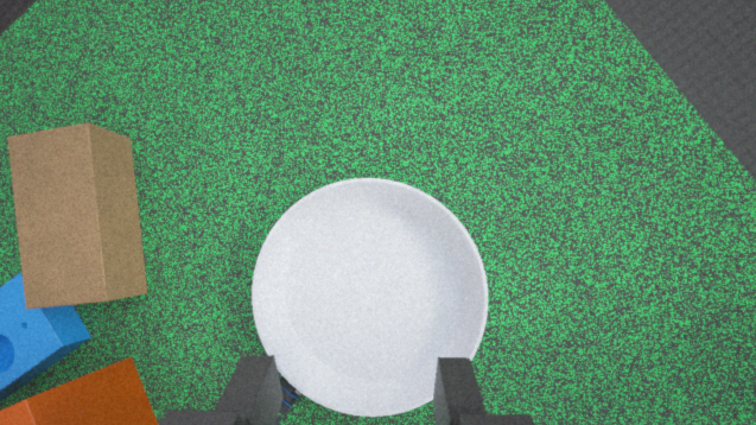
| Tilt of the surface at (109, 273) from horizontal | 88° |
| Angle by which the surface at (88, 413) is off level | 90° |
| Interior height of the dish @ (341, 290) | 23 millimetres |
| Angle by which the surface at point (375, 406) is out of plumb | 12° |
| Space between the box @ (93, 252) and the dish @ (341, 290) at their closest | 99 millimetres |
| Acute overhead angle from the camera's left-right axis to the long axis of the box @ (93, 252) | 84° |
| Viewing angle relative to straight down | 9° |
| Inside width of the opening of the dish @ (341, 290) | 139 millimetres |
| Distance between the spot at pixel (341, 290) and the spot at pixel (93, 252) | 164 millimetres |
